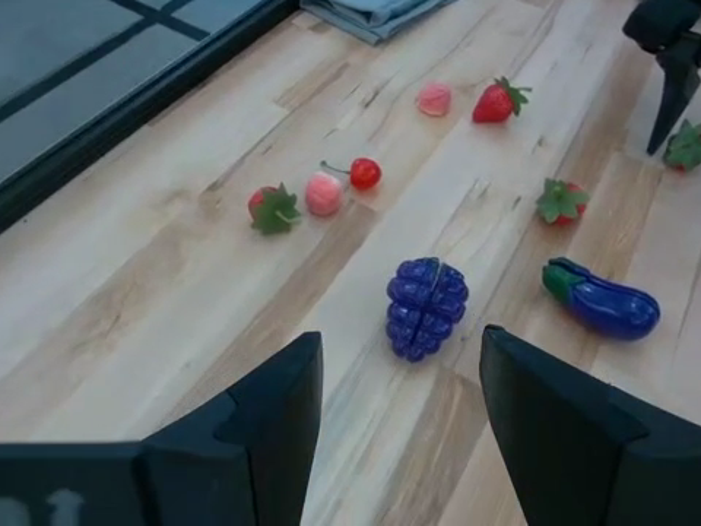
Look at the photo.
To approach the eggplant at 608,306 from its side facing away from the gripper, should you come in from the left or right, in the camera's view?
Answer:
right
If this photo were mirrored by mistake, on which side of the eggplant would the strawberry at 501,101 appear, left or right?
Answer:
right
Zoomed in at the bottom of this image and scrolling up, which of the roundish dark purple fruit at 427,290 or the strawberry at 501,101 comes into view first?
Answer:
the roundish dark purple fruit
If grasping right here misses the strawberry at 501,101, should the retry be further to the right or left in the camera view?
Answer:
right
Is the sign of range_to(the strawberry at 501,101) minus range_to(the roundish dark purple fruit at 427,290) negative or positive?
Answer:
positive
If a photographer sorted just the roundish dark purple fruit at 427,290 and the strawberry at 501,101 into near and far layers, would the strawberry at 501,101 go in the background or the foreground?
Answer:
the background
